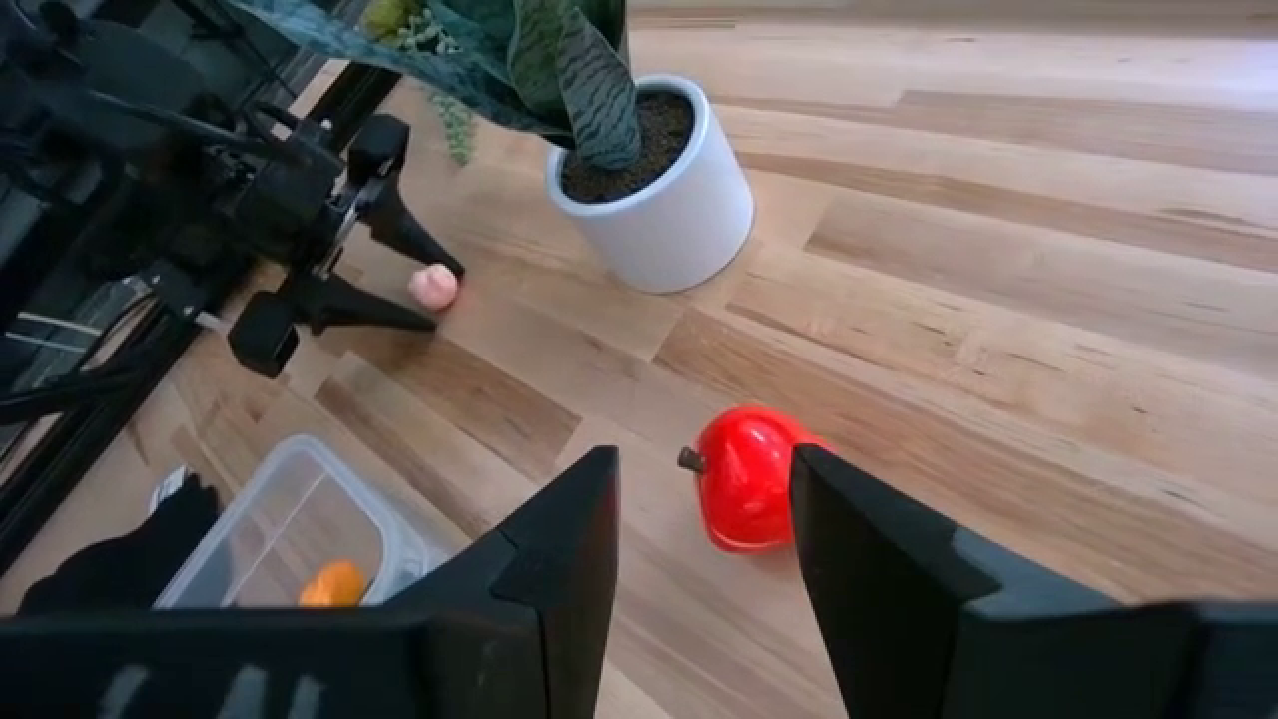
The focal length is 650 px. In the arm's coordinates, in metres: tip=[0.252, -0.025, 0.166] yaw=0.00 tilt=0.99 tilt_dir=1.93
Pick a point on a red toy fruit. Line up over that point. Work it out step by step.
Red toy fruit: at (739, 460)
Going straight down, the gripper lands at: (901, 626)
Error right in the picture ≈ -0.040 m
Error up in the picture ≈ 0.056 m
Picture right, in the arm's axes = (cos(yaw), sin(yaw)) = (cos(0.00), sin(0.00)) = (1.000, 0.000)
Picture up, in the arm's axes = (-sin(yaw), cos(yaw)) = (0.000, 1.000)
Move = error right × picture right + error up × picture up = -0.040 × (1.000, 0.000) + 0.056 × (0.000, 1.000) = (-0.040, 0.056) m
Target = tip + move = (0.252, -0.025) + (-0.040, 0.056) = (0.212, 0.031) m
Distance to move = √((-0.040)² + 0.056²) = 0.069 m
Lined up before the move (within 0.02 m)? 0.069 ≥ 0.02, so no
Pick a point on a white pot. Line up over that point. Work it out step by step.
White pot: at (667, 232)
Going straight down, the gripper lands at: (901, 626)
Error right in the picture ≈ -0.069 m
Error up in the picture ≈ 0.185 m
Picture right, in the arm's axes = (cos(yaw), sin(yaw)) = (cos(0.00), sin(0.00)) = (1.000, 0.000)
Picture up, in the arm's axes = (-sin(yaw), cos(yaw)) = (0.000, 1.000)
Move = error right × picture right + error up × picture up = -0.069 × (1.000, 0.000) + 0.185 × (0.000, 1.000) = (-0.069, 0.185) m
Target = tip + move = (0.252, -0.025) + (-0.069, 0.185) = (0.183, 0.160) m
Distance to move = √((-0.069)² + 0.185²) = 0.197 m
Lined up before the move (within 0.02 m)? 0.197 ≥ 0.02, so no
